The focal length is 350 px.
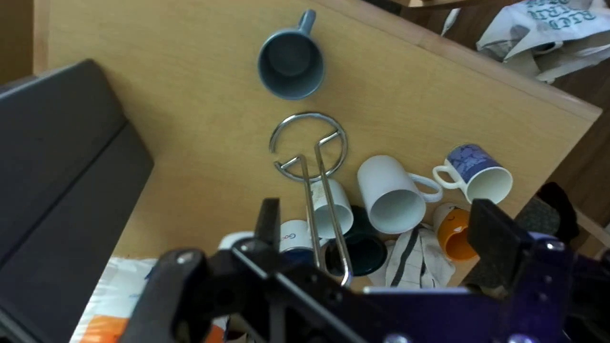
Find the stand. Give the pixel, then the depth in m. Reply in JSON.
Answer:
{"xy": [327, 190], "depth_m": 0.534}

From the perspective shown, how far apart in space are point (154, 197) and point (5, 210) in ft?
1.117

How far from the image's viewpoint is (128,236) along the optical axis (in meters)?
0.665

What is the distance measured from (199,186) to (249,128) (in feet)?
0.482

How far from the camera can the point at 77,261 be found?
0.360 m

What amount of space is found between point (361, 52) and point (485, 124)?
262mm

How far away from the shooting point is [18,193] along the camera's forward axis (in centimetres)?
30.9

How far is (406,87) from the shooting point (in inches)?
22.45

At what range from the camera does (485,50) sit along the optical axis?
1.342m

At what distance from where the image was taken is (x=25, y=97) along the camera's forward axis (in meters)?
0.346

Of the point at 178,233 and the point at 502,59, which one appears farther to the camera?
the point at 502,59

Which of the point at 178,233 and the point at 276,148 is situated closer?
the point at 276,148

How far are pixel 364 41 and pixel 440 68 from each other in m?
0.134

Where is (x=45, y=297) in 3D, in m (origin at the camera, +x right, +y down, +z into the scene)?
(-0.231, 0.110, 0.309)

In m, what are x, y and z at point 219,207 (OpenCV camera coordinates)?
(-0.167, 0.066, 0.659)

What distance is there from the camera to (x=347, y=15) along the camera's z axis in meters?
0.506

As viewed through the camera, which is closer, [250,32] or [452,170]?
[250,32]

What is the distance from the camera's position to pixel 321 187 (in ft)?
2.022
